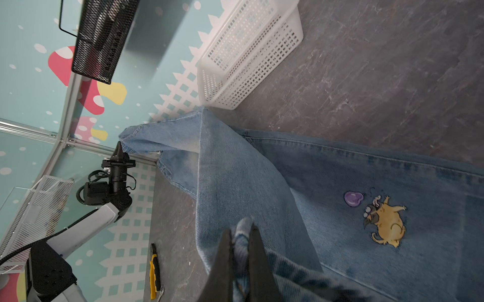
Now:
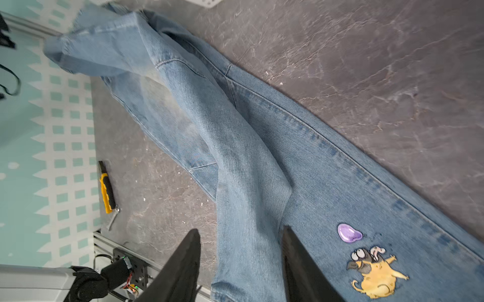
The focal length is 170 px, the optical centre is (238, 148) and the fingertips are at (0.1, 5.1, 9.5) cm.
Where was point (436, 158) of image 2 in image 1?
[376, 125]
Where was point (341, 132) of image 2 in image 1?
[320, 136]
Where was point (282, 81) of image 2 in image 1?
[279, 126]
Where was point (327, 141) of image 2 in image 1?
[313, 144]
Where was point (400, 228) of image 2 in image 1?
[381, 174]
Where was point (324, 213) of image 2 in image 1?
[331, 193]
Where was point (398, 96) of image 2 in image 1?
[340, 106]
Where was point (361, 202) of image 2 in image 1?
[349, 170]
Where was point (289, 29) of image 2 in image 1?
[275, 102]
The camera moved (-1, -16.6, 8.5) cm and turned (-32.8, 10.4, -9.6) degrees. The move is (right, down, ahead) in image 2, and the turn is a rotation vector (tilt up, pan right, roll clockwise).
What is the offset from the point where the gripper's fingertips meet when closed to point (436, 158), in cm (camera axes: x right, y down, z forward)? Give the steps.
In image 1: (376, 125)
Lens distortion: small
Without the rotation = (376, 125) rotated by (32.8, -10.4, 9.6) degrees = (364, 43)
Parallax in y = 43 - 158 = -115 px
Pixels from centre = 43 - 148 = -105 px
Depth = (focal length * move down - pixels from centre * move ahead) / parallax = (170 * (-16.6) - (-105) * 8.5) / (-115) = (-2822 - (-892.5)) / (-115) = -1929.5 / (-115) = 16.8 cm
Right of the camera = (x - centre x) * depth / focal length = (436 - 238) * 16.8 / 170 = 19.6 cm
Down from the camera = (y - centre y) * depth / focal length = (158 - 148) * 16.8 / 170 = 1.0 cm
From the fingertips = (right, down, depth) - fingertips = (19.6, 1.0, 16.8) - (0.1, 5.1, 9.5) = (19.5, -4.1, 7.3) cm
Is that point where the fingertips would close? no
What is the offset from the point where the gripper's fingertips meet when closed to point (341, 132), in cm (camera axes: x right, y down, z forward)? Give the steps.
In image 1: (320, 136)
Lens distortion: small
Without the rotation = (320, 136) rotated by (32.8, -10.4, 9.6) degrees = (306, 42)
Parallax in y = 42 - 132 = -90 px
Pixels from centre = 42 - 148 = -106 px
Depth = (focal length * move down - pixels from centre * move ahead) / parallax = (170 * (-16.6) - (-106) * 8.5) / (-90) = (-2822 - (-901)) / (-90) = -1921 / (-90) = 21.3 cm
Right of the camera = (x - centre x) * depth / focal length = (341 - 238) * 21.3 / 170 = 12.9 cm
Down from the camera = (y - centre y) * depth / focal length = (132 - 148) * 21.3 / 170 = -2.0 cm
From the fingertips = (right, down, depth) - fingertips = (12.9, -2.0, 21.3) - (0.1, 5.1, 9.5) = (12.8, -7.1, 11.8) cm
Is that point where the fingertips would close? no
